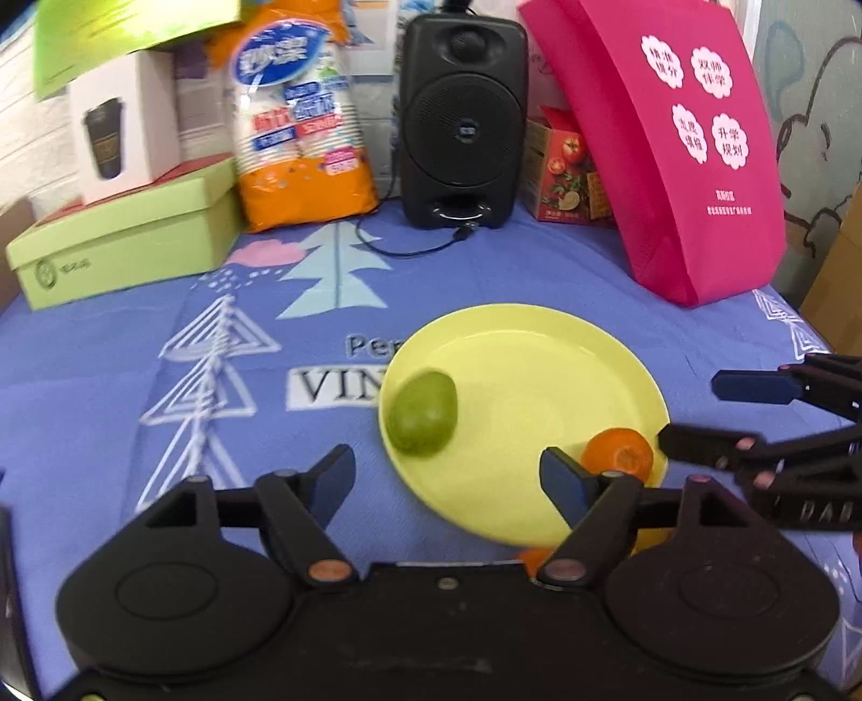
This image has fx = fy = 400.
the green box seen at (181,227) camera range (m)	0.293
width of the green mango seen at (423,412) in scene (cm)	3.6
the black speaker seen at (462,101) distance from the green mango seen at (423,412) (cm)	28.9
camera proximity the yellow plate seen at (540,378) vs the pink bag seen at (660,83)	yellow plate
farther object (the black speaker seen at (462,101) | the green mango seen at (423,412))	black speaker
